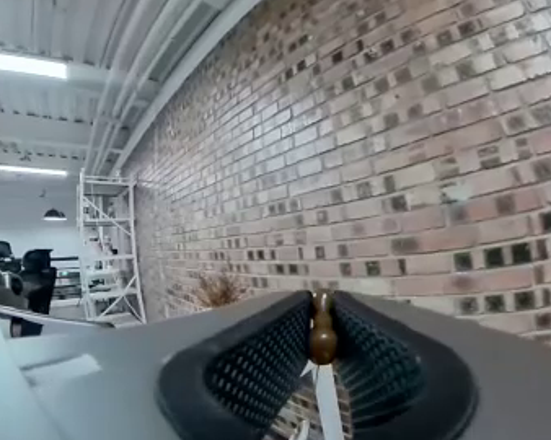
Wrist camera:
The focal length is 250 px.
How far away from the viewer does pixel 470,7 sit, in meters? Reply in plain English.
Pixel 470,7 is at a depth of 0.380 m.
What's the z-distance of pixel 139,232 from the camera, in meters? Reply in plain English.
From the viewpoint of this photo, pixel 139,232 is 2.758 m away.
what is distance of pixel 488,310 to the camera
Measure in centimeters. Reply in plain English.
Measured from the camera, pixel 488,310 is 46.8 cm away.
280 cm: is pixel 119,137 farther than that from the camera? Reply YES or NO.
YES
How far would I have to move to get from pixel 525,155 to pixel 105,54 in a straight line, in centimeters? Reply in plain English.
In the real scene, pixel 525,155 and pixel 105,54 are separated by 319.0 cm, point to point.
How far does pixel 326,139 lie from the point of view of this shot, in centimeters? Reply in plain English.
The depth of pixel 326,139 is 79.3 cm.
